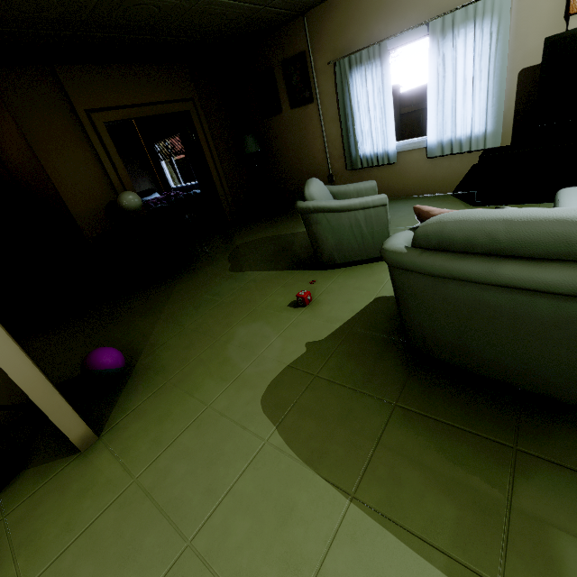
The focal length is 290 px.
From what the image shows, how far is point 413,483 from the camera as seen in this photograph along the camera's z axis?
1185 millimetres

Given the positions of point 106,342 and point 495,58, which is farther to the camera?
point 495,58

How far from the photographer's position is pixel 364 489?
1211 mm

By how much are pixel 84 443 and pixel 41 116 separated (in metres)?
4.00

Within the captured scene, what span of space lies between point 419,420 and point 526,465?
16.0 inches

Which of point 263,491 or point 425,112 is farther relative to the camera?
point 425,112

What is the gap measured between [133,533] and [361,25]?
563cm

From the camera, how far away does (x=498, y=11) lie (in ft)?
10.3

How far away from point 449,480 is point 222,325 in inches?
78.2

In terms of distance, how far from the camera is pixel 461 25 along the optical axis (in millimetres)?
3348

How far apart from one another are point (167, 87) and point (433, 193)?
15.0 ft

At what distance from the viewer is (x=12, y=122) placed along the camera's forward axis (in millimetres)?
3508

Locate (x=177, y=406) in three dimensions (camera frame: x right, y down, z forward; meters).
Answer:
(-0.73, 0.77, 1.89)

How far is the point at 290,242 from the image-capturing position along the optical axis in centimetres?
417

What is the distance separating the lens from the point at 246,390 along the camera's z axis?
1858 mm

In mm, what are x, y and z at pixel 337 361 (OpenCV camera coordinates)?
(321, 480, 1883)

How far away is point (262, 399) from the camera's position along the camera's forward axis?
5.78 feet

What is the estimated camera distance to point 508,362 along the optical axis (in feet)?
4.28

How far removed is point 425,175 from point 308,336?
11.9 feet

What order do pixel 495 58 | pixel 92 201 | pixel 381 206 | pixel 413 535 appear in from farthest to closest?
pixel 92 201 → pixel 495 58 → pixel 381 206 → pixel 413 535

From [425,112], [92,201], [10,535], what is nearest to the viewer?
[10,535]

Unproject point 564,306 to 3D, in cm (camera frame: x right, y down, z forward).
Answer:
(97, 7, 102)

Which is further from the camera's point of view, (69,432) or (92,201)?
(92,201)
